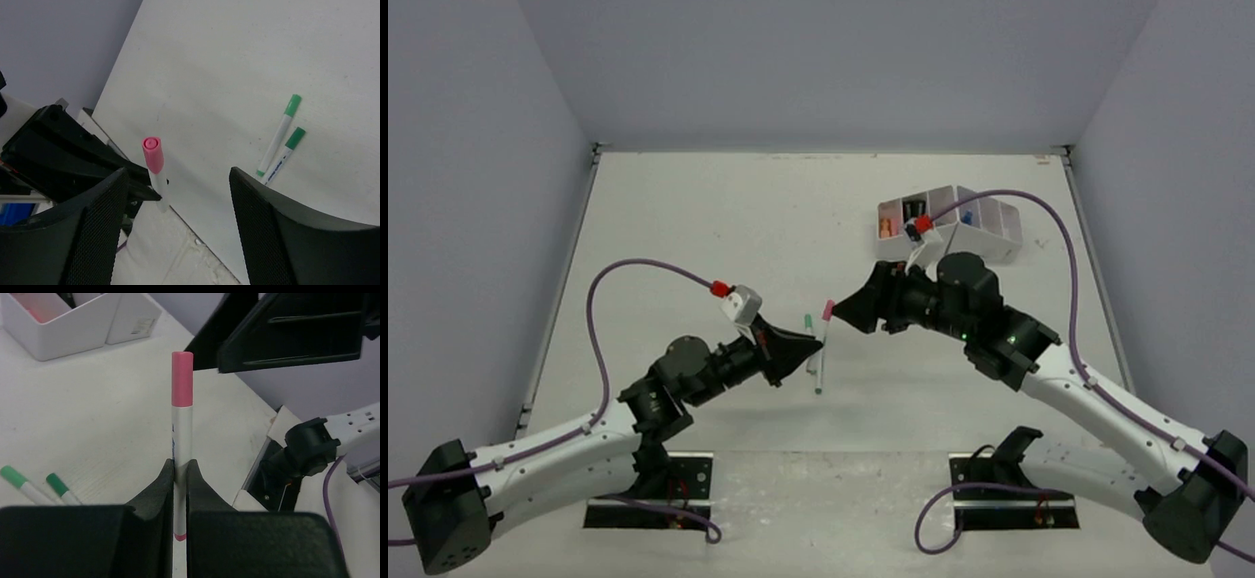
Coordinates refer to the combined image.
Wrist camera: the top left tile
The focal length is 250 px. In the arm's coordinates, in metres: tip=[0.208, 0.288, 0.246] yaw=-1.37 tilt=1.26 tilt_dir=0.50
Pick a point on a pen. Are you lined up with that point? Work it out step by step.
Pen: at (156, 165)
Where the gripper would land if lowered straight down: (305, 187)
Offset right in the image ≈ -0.026 m
Offset up in the image ≈ 0.004 m
Image right, in the arm's axes = (cos(yaw), sin(yaw)) = (cos(-1.37), sin(-1.37)) = (0.199, -0.980)
Image up, in the arm's axes = (-sin(yaw), cos(yaw)) = (0.980, 0.199)
Move = offset right * image right + offset up * image up = -0.026 * (0.199, -0.980) + 0.004 * (0.980, 0.199) = (-0.001, 0.026) m
Target = tip + move = (0.208, 0.288) + (-0.001, 0.026) = (0.207, 0.314) m
Length of the move = sqrt((-0.001)^2 + 0.026^2) = 0.026 m
Lined up (within 0.02 m)? 0.026 >= 0.02, so no
